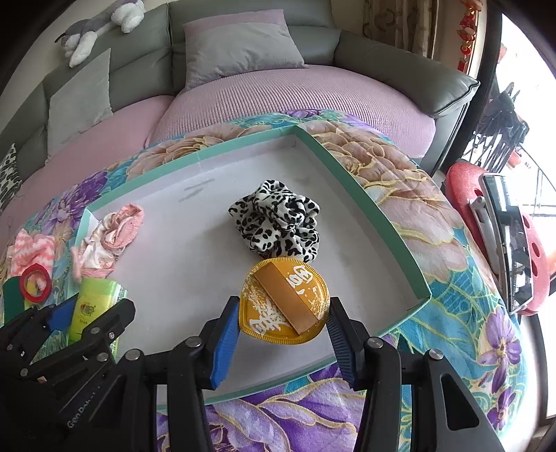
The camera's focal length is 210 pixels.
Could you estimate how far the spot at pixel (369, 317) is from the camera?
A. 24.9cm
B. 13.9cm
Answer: B
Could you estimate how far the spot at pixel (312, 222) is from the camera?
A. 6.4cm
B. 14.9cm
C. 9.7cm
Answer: B
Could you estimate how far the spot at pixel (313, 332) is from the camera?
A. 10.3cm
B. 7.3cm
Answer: A
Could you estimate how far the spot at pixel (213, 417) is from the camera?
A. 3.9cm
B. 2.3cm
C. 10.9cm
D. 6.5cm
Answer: C
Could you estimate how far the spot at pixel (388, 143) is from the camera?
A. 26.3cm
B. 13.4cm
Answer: A
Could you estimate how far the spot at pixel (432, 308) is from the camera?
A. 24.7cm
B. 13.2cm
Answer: B
